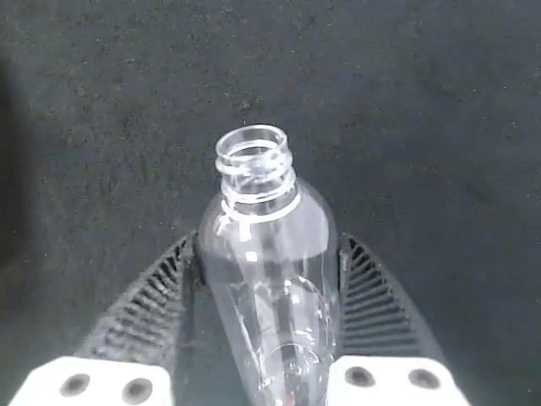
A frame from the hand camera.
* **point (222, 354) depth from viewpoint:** 203 mm
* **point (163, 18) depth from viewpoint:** 249 mm
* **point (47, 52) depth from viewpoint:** 247 mm
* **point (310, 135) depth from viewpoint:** 233 mm
